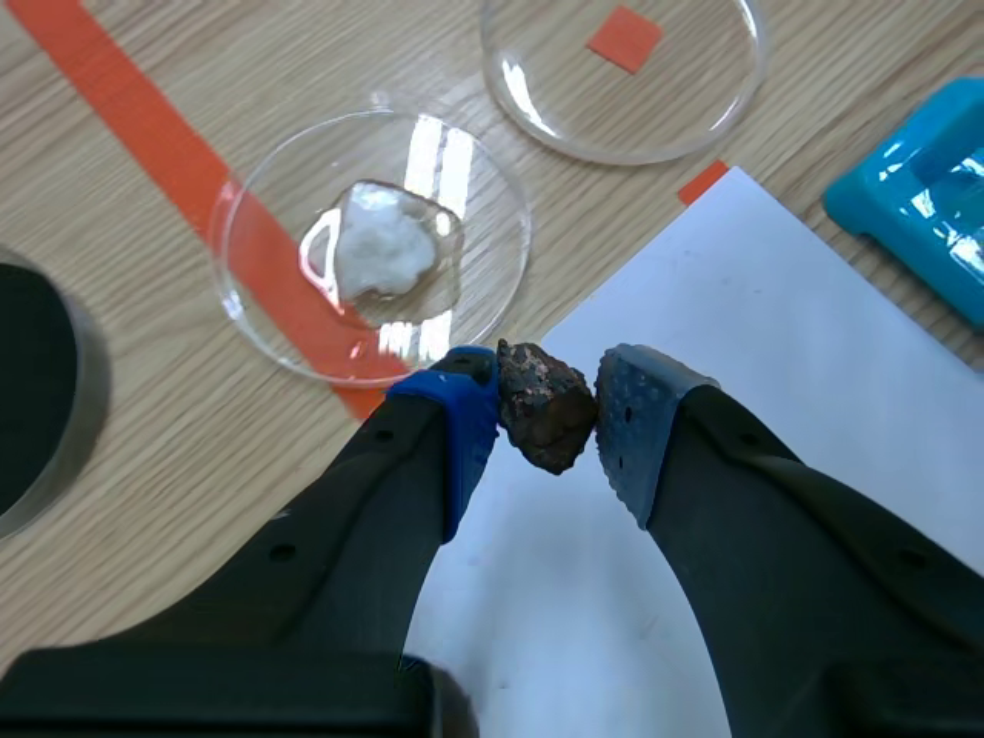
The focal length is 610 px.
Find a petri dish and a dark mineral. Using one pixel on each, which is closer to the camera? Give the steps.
Petri dish: at (631, 80), depth ≈ 19.4 cm
Dark mineral: at (548, 408), depth ≈ 12.4 cm
Compare the depths: 12.4 < 19.4
Closer to the camera: dark mineral
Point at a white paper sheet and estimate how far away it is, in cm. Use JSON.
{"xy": [555, 611], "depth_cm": 15.3}
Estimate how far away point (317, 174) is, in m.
0.186
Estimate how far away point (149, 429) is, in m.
0.166
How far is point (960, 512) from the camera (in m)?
0.159
